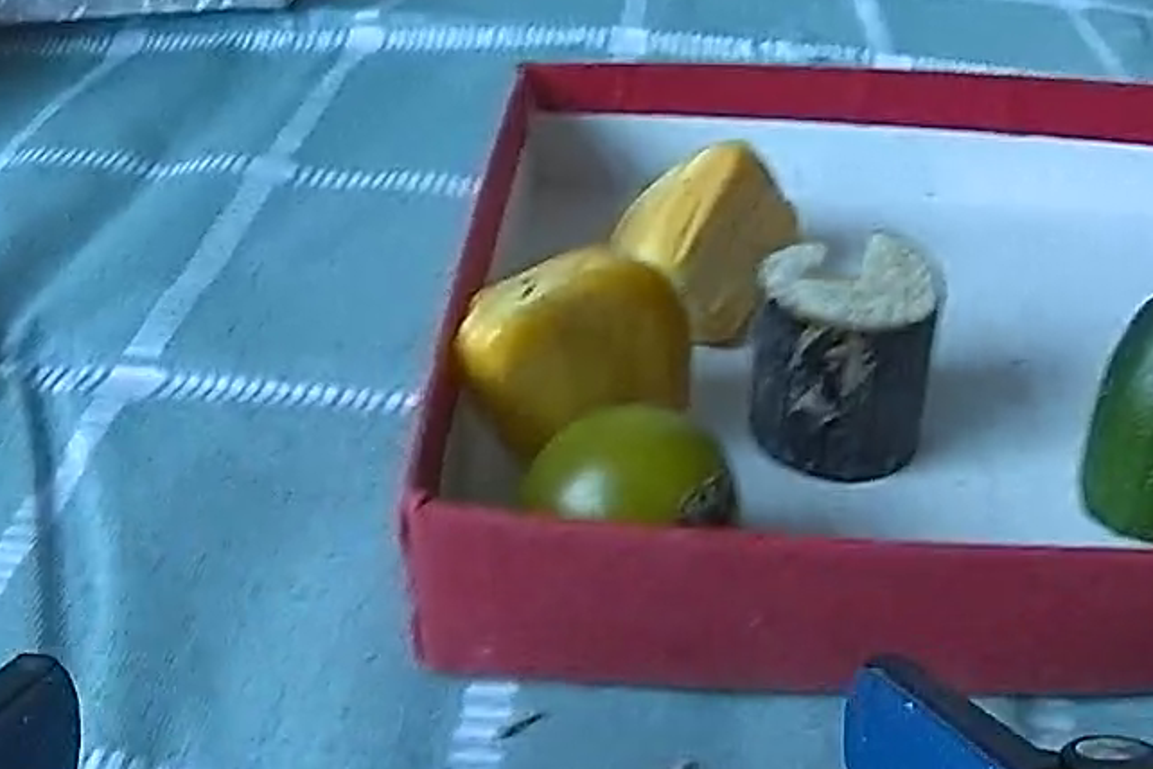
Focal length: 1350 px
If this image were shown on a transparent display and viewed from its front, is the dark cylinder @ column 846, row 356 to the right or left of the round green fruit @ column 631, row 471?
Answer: Right.
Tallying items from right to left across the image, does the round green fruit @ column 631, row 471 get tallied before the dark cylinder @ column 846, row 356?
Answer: No.
